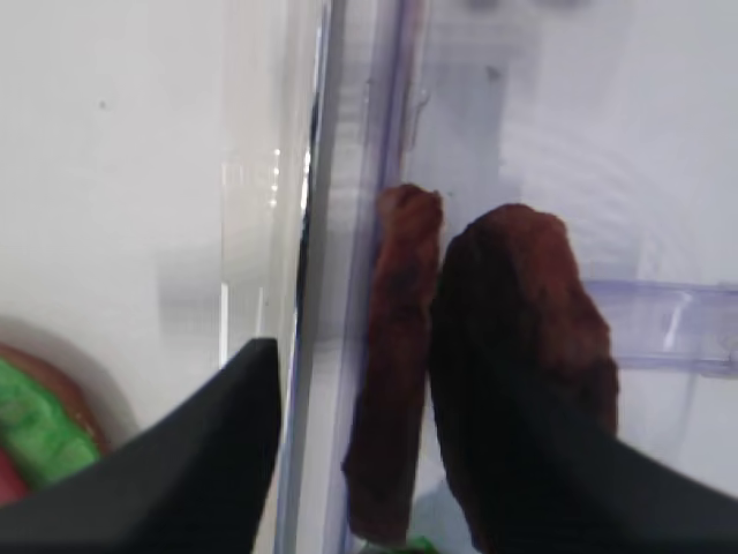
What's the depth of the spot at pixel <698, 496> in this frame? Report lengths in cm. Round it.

6

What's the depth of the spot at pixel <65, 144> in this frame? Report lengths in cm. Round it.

17

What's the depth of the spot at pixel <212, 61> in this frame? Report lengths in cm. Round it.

17

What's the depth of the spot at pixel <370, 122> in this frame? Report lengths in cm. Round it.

18

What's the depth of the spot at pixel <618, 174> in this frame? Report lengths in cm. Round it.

20

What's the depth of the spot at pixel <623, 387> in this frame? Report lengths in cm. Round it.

22

